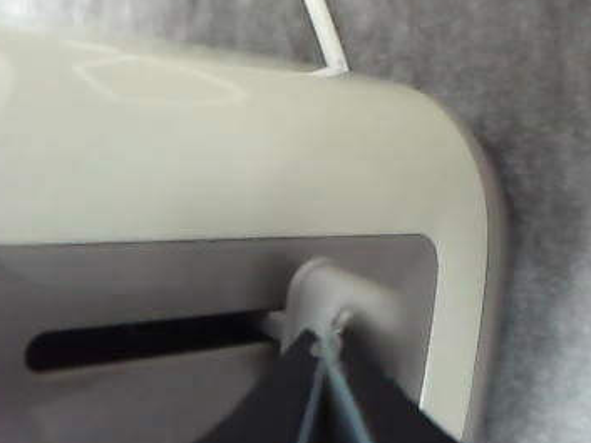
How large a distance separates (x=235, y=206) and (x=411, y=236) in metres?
0.05

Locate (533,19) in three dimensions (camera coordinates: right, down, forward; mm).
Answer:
(65, -56, 202)

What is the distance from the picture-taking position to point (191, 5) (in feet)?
1.18

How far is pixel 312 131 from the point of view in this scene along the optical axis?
16.1cm

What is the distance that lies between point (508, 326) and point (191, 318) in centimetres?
10.4

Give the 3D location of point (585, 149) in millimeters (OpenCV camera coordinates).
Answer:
(75, -19, 192)

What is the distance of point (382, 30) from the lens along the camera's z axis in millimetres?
247

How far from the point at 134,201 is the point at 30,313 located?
25 millimetres

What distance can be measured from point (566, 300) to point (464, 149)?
49 mm

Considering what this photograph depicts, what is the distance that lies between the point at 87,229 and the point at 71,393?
27 millimetres

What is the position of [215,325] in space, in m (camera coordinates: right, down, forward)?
(-0.015, 0.020, 0.148)

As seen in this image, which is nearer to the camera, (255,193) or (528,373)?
(255,193)

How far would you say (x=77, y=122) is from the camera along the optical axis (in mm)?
130

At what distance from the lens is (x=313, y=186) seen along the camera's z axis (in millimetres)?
155

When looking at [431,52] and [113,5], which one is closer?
[431,52]

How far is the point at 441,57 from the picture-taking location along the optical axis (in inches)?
8.94

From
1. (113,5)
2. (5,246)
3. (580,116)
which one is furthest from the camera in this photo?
(113,5)

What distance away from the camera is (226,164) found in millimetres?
144

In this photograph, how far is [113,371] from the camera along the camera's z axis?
130 mm

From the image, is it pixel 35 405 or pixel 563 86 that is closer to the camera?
pixel 35 405

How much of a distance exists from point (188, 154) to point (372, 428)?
0.07m

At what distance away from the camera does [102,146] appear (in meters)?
0.13

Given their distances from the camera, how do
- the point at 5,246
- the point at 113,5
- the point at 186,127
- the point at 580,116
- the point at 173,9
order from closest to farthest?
1. the point at 5,246
2. the point at 186,127
3. the point at 580,116
4. the point at 173,9
5. the point at 113,5
